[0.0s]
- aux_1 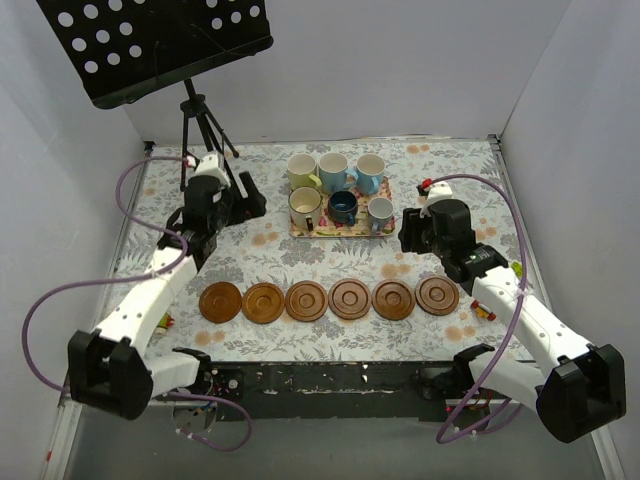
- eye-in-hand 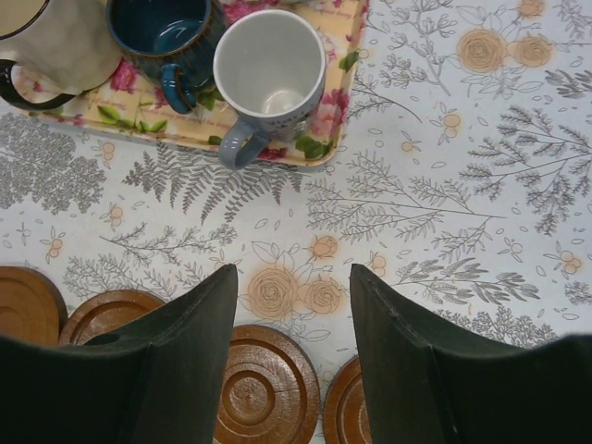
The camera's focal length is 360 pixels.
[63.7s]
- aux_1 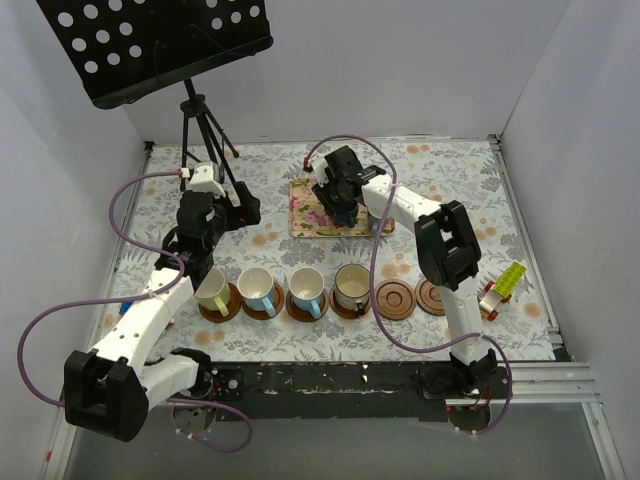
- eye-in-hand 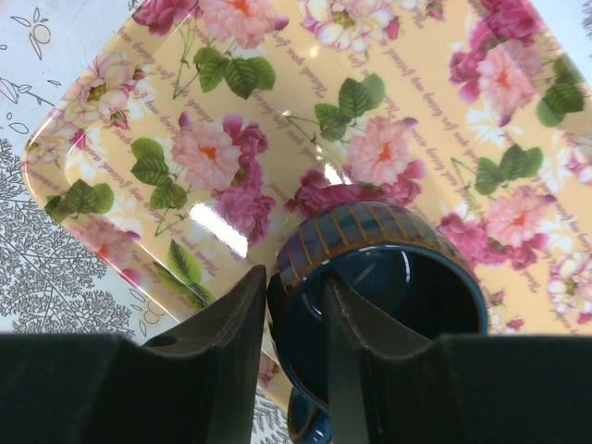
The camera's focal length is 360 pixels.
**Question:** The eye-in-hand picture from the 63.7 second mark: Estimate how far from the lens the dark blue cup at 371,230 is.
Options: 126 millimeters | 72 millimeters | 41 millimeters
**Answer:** 126 millimeters

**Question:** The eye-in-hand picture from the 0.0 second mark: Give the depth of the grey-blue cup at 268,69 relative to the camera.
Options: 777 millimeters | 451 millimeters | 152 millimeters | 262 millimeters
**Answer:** 262 millimeters

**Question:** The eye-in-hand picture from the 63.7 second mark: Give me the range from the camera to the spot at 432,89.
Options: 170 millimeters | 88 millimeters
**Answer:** 170 millimeters

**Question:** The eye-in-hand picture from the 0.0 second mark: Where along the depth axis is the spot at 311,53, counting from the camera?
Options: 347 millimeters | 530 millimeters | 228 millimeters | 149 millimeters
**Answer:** 228 millimeters

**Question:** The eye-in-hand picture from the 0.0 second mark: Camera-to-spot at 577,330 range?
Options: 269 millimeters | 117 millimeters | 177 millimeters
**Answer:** 269 millimeters

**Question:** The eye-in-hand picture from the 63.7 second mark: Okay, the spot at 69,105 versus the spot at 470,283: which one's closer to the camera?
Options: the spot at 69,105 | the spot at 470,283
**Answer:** the spot at 470,283

